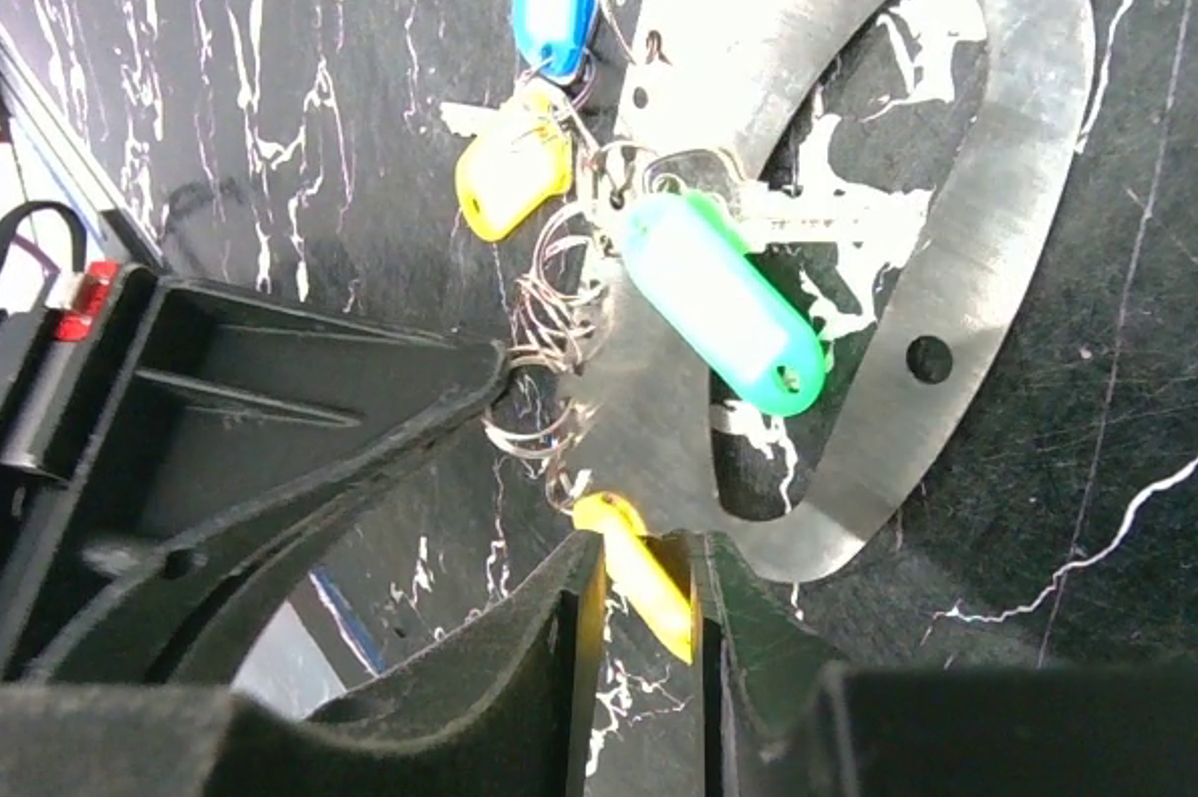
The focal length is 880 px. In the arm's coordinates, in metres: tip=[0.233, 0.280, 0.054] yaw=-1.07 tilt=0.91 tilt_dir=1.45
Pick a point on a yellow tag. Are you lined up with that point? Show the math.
Yellow tag: at (518, 157)
Going straight down, the gripper lands at: (788, 479)
Error right in the image ~ -0.077 m
Error up in the image ~ 0.058 m
Image right, in the arm's axes = (cos(yaw), sin(yaw)) = (cos(-1.07), sin(-1.07)) = (0.480, -0.877)
Image up, in the arm's axes = (-sin(yaw), cos(yaw)) = (0.877, 0.480)
Move = error right * image right + error up * image up = -0.077 * (0.480, -0.877) + 0.058 * (0.877, 0.480) = (0.014, 0.095) m
New position = tip + move = (0.233, 0.280) + (0.014, 0.095) = (0.247, 0.375) m
Distance to move = sqrt(0.014**2 + 0.095**2) = 0.096 m
Lined up (within 0.02 m)? 0.096 >= 0.02, so no
